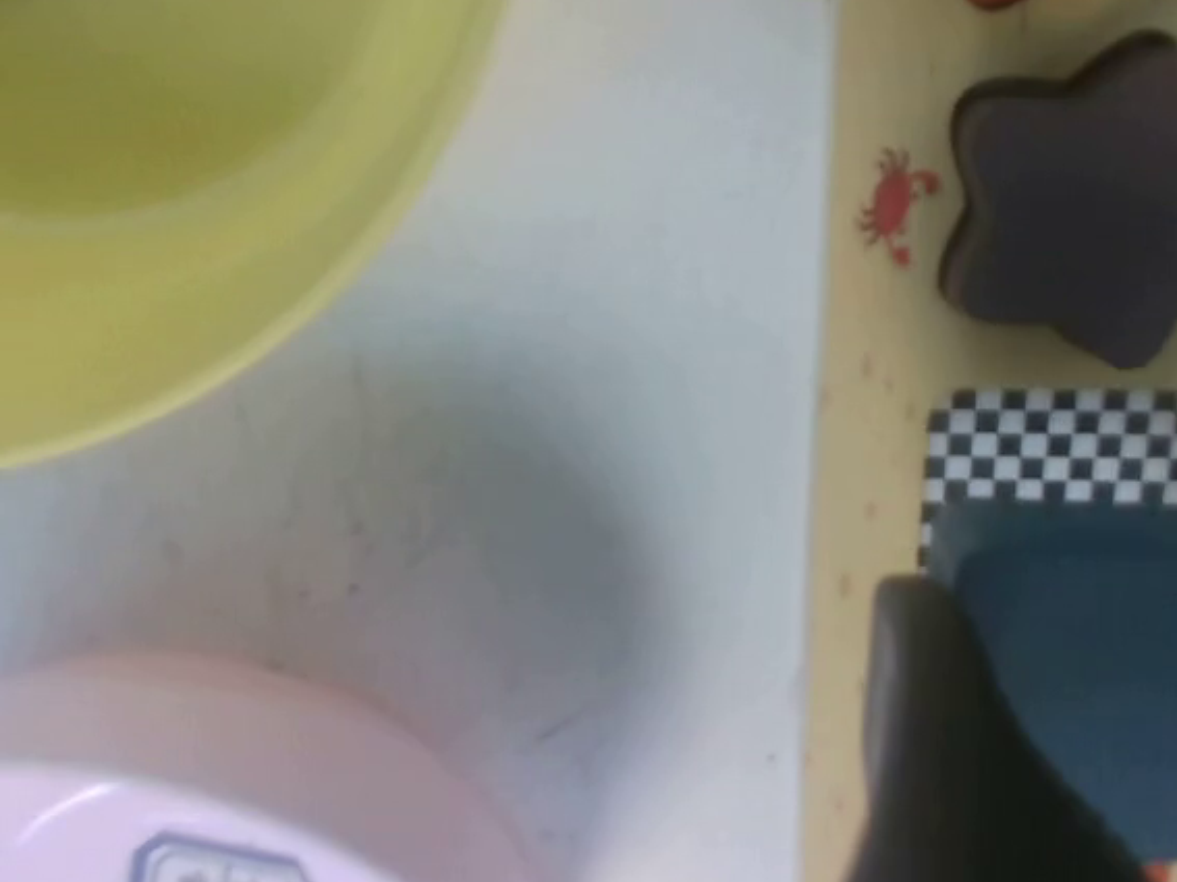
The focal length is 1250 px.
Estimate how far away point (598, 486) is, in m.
0.165
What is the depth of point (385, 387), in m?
0.161
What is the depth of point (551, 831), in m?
0.178
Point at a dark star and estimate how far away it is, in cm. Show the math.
Pixel: (1101, 200)
Edges: (1015, 77), (1161, 347)
Size in the image = √((1161 − 1015)² + (347 − 77)²) = 307 px
Real size ≈ 3.6 cm
Distance from the camera = focal length × real size ÷ size in the image = 1250 × 3.6 ÷ 307 = 14.7 cm
